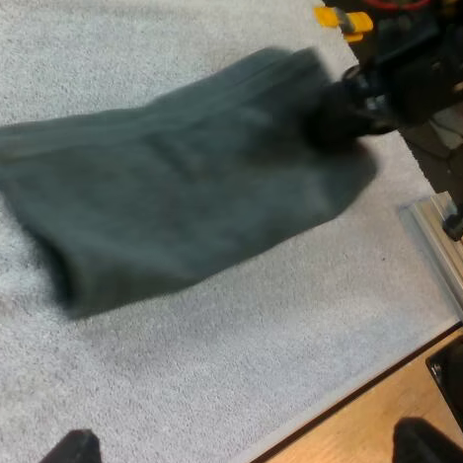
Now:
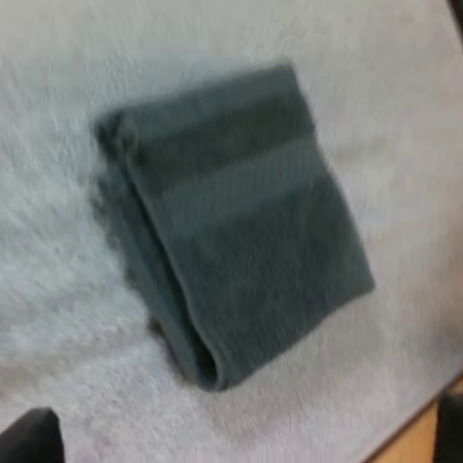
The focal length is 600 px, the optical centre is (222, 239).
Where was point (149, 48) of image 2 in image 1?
[85, 100]
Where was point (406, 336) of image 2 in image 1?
[343, 314]
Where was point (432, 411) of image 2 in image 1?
[381, 378]
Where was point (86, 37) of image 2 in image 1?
[34, 93]
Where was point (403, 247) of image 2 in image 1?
[331, 244]
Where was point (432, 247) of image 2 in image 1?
[362, 245]
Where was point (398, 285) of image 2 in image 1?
[330, 273]
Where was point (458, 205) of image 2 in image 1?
[385, 214]
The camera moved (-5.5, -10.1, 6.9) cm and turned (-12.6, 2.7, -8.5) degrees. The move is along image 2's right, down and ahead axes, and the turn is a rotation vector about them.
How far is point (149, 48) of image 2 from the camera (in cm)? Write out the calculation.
Match in image 1: (85, 100)
Lens distortion: small
Corrected for the turn = (85, 100) rotated by (12.6, -2.7, 8.5) degrees = (77, -75)
Parallax in y = -75 - 48 = -123 px
Pixels from centre = -75 - 239 = -314 px
Depth = (focal length · move down - pixels from centre · move ahead) / parallax = (600 · (-10.1) - (-314) · 6.9) / (-123) = (-6060 - (-2166.6)) / (-123) = -3893.4 / (-123) = 31.7 cm
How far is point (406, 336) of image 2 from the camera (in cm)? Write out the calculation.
Match in image 1: (343, 314)
Lens distortion: small
Corrected for the turn = (343, 314) rotated by (12.6, -2.7, 8.5) degrees = (311, 197)
Parallax in y = 197 - 336 = -139 px
Pixels from centre = 197 - 239 = -42 px
Depth = (focal length · move down - pixels from centre · move ahead) / parallax = (600 · (-10.1) - (-42) · 6.9) / (-139) = (-6060 - (-289.8)) / (-139) = -5770.2 / (-139) = 41.5 cm
